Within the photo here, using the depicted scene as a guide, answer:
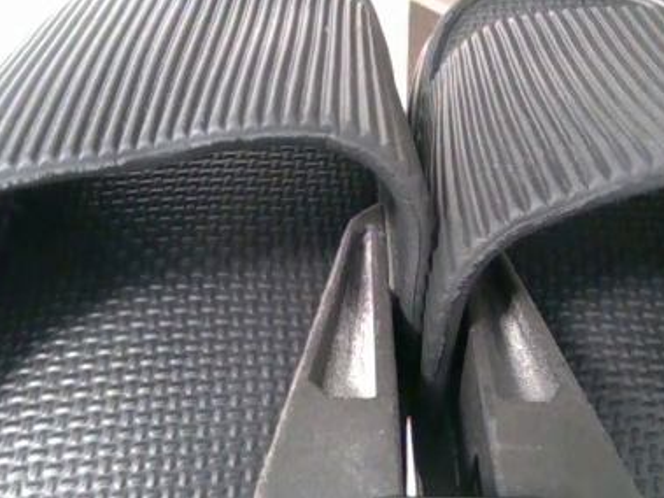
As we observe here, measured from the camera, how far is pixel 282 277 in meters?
0.161

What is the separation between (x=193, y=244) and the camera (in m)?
0.167

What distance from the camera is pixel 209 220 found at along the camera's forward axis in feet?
0.553

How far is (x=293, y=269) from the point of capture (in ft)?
0.531

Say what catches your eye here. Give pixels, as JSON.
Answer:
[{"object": "black slippers", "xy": [396, 167]}]

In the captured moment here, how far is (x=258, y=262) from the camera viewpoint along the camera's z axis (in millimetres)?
164
